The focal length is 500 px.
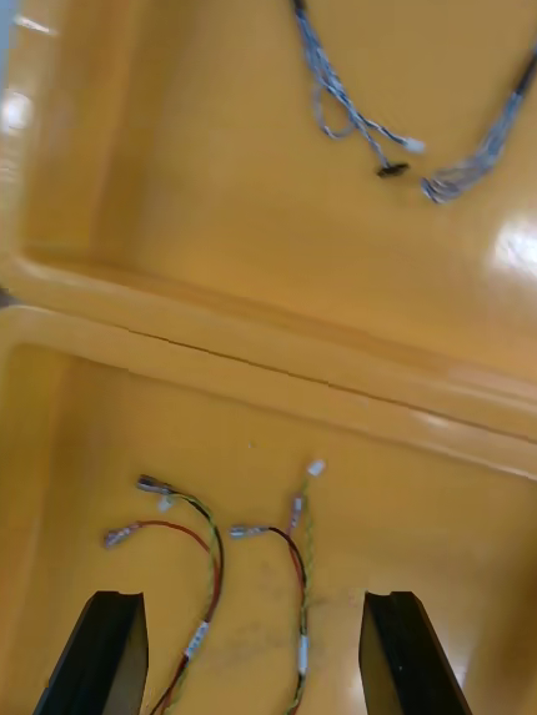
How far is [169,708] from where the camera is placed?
279mm

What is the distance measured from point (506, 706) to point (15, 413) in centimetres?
32.0

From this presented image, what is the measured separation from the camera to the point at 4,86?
17.1 centimetres

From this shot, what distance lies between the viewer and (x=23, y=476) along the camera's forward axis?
23.6cm

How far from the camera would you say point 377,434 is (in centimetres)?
19.5

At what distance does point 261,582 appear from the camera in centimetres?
27.0

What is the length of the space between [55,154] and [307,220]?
4.55 inches

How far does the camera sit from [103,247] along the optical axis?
242 millimetres

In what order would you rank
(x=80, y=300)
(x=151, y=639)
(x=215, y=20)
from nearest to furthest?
(x=80, y=300) → (x=215, y=20) → (x=151, y=639)

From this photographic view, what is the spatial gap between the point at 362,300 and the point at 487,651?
21.8cm

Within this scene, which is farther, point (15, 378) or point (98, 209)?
point (98, 209)

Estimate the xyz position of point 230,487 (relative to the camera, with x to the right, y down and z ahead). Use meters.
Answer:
(-0.020, 0.069, 0.261)

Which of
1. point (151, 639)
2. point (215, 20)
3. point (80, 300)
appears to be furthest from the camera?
point (151, 639)

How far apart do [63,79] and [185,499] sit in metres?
0.20

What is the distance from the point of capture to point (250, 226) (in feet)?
0.80

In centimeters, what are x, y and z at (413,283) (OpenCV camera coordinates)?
(7.3, -3.7, 24.9)

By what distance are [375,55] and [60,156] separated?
0.15m

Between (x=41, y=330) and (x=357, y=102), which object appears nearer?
(x=41, y=330)

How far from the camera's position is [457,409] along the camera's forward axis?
0.638 feet

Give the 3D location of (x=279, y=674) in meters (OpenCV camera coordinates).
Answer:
(0.006, 0.184, 0.279)

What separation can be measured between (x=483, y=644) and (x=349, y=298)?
21.5 centimetres

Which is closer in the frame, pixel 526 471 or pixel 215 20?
pixel 526 471

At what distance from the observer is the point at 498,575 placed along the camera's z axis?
275 mm
